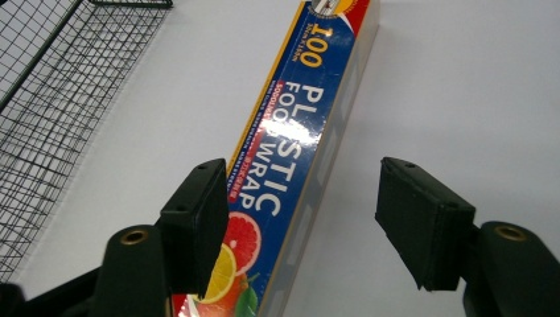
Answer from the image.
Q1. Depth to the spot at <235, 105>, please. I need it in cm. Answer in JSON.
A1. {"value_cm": 26.4}

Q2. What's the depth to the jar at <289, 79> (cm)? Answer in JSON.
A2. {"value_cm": null}

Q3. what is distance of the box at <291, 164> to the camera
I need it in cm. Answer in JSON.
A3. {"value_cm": 16.6}

